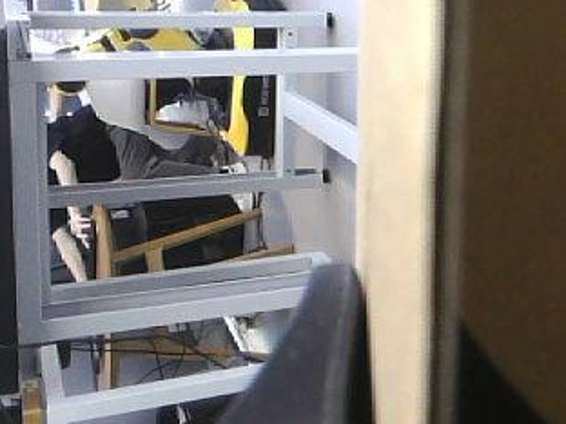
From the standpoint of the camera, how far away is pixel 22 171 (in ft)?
8.99

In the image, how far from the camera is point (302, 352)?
9.4 centimetres

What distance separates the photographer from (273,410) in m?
0.09

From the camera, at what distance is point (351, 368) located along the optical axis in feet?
0.31

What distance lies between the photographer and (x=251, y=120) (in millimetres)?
4959

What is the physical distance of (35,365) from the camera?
3.21m
